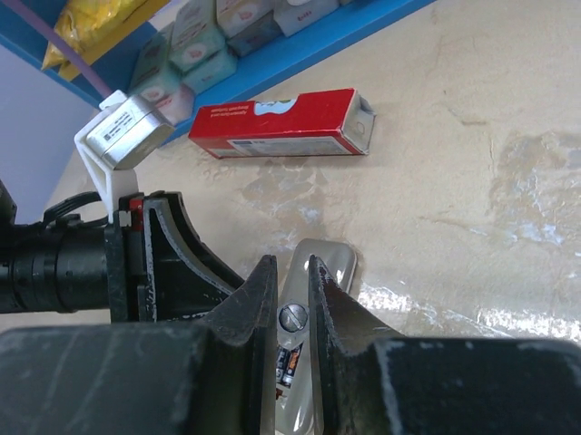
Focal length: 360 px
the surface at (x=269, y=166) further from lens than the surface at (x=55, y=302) yes
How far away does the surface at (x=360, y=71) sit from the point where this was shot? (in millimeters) 342 millimeters
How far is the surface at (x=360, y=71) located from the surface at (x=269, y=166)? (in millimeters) 127 millimeters
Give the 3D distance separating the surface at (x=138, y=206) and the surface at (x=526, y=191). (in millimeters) 240 millimeters
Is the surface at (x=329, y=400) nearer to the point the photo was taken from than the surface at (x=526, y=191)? yes
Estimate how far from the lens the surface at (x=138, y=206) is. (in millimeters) 218 millimeters
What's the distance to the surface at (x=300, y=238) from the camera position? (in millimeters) 300 millimeters
